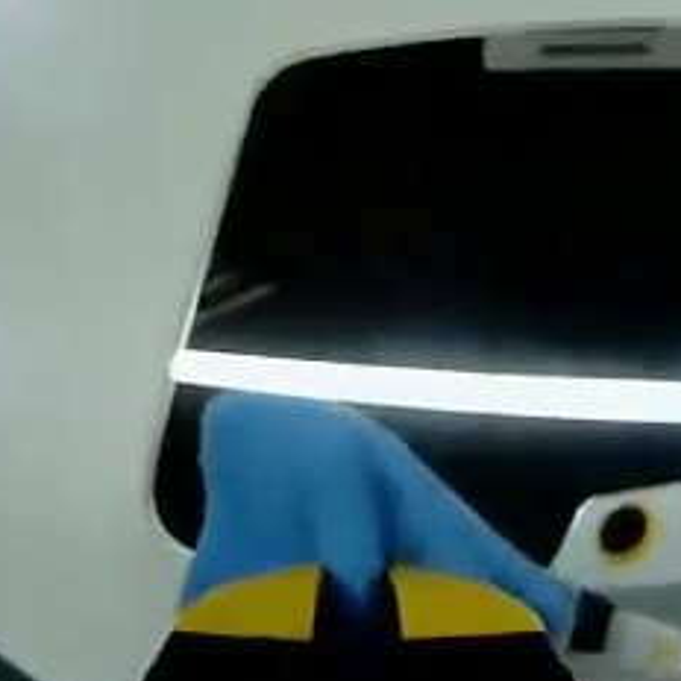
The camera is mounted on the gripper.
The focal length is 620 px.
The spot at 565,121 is 0.0 cm above the table.
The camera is 14.0 cm above the table.
